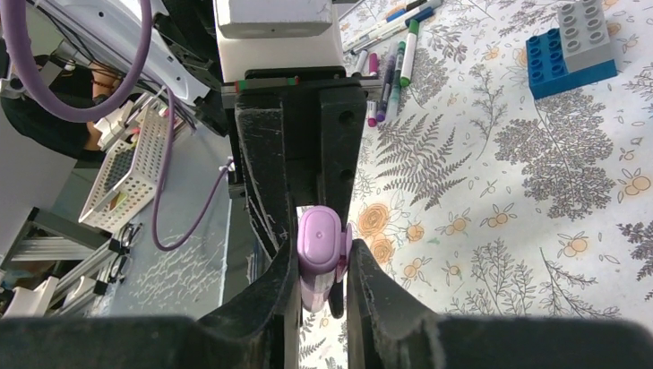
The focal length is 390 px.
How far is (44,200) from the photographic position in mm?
2154

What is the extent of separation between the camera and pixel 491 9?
472mm

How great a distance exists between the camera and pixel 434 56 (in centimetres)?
49.3

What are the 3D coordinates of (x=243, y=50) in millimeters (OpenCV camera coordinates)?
(-37, -60, 174)

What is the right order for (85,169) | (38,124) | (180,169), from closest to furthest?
1. (180,169)
2. (38,124)
3. (85,169)

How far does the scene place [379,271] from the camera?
0.104 meters

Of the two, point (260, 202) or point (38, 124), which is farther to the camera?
point (38, 124)

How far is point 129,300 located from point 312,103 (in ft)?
2.159

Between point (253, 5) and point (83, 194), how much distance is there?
2.660 meters

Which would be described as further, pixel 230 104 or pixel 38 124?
pixel 38 124

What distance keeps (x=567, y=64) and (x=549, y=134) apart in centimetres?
5.8

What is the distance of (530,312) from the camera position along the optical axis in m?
0.271

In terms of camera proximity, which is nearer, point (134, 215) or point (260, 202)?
point (260, 202)

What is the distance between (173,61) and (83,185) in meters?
2.281

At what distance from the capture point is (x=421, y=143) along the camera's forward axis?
1.406 feet

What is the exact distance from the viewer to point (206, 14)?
221 millimetres

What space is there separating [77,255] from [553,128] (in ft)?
8.990

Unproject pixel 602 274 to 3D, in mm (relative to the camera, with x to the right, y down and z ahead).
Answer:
(185, 60, 255)

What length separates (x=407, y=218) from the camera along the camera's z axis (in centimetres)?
38.6

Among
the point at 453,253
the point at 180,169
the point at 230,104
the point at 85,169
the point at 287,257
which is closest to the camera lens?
the point at 287,257

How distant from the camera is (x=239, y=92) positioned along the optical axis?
180 millimetres

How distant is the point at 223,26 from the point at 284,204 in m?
0.087

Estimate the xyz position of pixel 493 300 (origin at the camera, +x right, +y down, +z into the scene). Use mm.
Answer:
(127, 89, 292)
